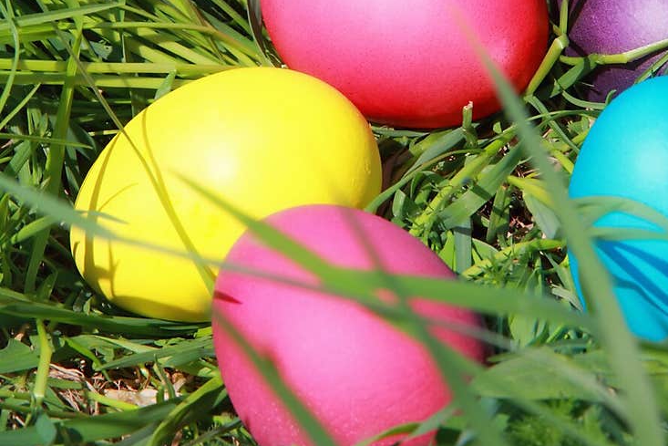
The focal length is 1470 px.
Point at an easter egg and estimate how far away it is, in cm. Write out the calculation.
Pixel: (227, 160)
Endpoints: (77, 267), (346, 100)
Span in the image = sqrt((346 - 77)^2 + (267 - 100)^2) = 317 px
True span: about 5.8 cm
Depth = focal length * true span / span in the image = 1470 * 5.8 / 317 = 26.9 cm
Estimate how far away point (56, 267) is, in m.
0.285
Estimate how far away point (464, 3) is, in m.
0.284
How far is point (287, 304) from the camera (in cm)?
23.9
